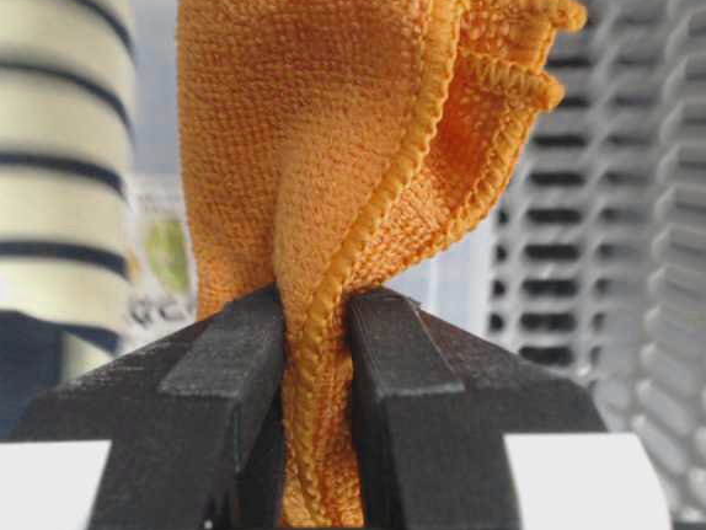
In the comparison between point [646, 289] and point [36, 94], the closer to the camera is point [36, 94].
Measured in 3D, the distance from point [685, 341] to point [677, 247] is 1.3 inches.
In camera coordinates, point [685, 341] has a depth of 10.6 inches.
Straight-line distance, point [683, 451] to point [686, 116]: 4.5 inches.
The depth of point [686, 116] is 10.4 inches.
